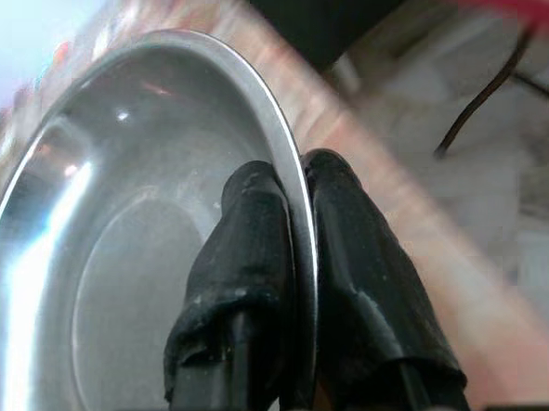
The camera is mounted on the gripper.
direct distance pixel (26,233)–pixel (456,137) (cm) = 99.0
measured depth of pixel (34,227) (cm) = 18.7
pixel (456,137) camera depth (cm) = 95.4
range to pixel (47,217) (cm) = 18.8
